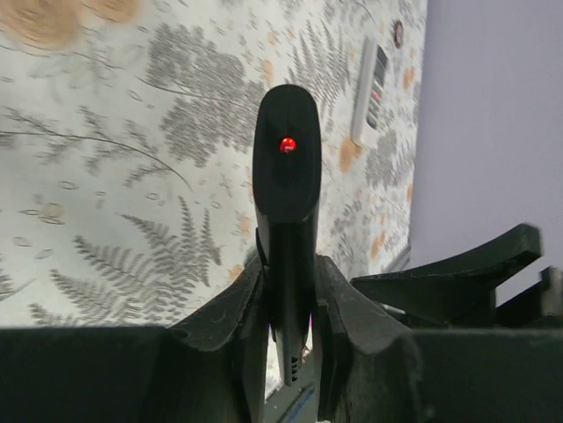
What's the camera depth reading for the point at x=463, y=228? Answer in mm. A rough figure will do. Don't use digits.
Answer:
seven hundred ninety-four millimetres
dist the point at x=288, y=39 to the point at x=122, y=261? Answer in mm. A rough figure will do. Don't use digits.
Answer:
two hundred thirty-nine millimetres
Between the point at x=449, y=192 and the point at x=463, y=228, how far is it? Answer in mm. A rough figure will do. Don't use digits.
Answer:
eighty-three millimetres
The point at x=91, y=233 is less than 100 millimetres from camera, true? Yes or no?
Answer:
no
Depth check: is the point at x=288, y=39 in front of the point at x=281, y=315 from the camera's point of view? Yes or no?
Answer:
no
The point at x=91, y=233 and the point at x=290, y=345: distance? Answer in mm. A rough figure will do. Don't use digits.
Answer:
one hundred thirty-seven millimetres
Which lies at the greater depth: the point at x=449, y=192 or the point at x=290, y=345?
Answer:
the point at x=449, y=192
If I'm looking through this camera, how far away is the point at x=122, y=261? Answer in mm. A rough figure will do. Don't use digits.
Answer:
two hundred twenty-six millimetres
